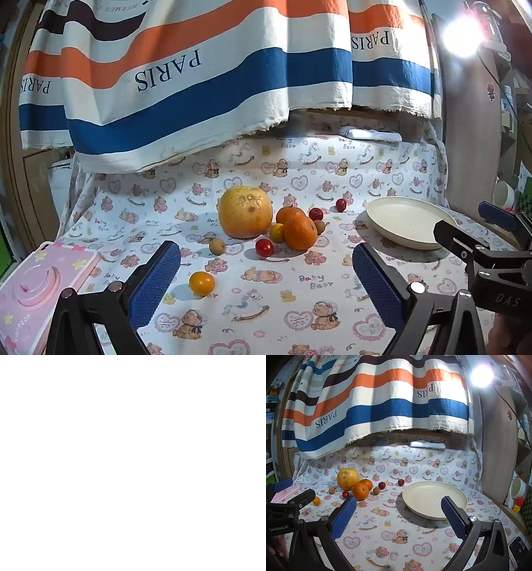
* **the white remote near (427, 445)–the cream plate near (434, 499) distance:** 7.9 inches
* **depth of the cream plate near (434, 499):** 11.0 inches
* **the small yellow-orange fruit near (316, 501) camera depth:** 8.3 inches
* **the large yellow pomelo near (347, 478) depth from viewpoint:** 12.0 inches
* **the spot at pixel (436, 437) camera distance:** 19.1 inches
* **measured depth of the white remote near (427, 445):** 14.4 inches
